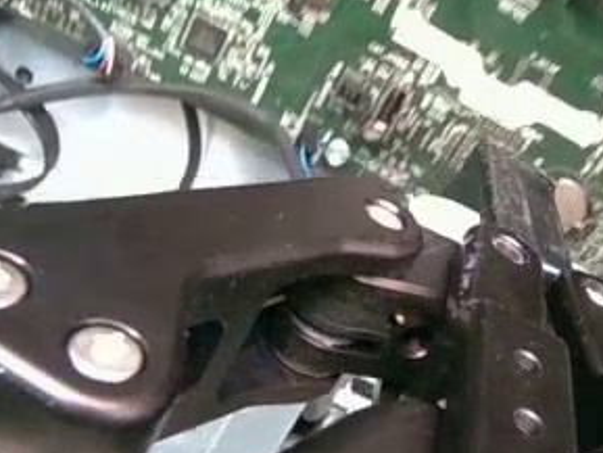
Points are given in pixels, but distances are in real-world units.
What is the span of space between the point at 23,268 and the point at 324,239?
3.7 centimetres

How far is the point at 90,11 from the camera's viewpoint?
26.4 cm

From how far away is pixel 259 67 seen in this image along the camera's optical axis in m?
0.264

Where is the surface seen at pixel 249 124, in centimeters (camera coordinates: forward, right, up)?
(27.1, -1.6, 3.3)

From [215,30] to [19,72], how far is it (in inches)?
2.93

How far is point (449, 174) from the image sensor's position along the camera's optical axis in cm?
27.1

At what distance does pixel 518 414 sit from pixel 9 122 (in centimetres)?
25.6

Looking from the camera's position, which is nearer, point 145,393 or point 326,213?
point 145,393

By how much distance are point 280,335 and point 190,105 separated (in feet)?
0.584

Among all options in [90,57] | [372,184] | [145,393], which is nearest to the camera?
[145,393]

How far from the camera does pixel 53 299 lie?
0.249ft

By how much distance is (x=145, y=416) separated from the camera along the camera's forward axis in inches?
2.75

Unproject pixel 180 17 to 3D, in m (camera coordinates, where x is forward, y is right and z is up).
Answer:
(0.260, -0.036, 0.063)

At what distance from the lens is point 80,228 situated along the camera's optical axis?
86 mm

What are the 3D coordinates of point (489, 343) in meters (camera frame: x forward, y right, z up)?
(0.090, 0.021, -0.013)

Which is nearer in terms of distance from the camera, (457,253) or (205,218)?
(205,218)

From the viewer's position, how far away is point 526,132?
0.852 ft

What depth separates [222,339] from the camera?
9.7 cm

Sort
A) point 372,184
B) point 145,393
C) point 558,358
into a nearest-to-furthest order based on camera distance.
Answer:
point 145,393
point 558,358
point 372,184

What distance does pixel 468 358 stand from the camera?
0.288ft
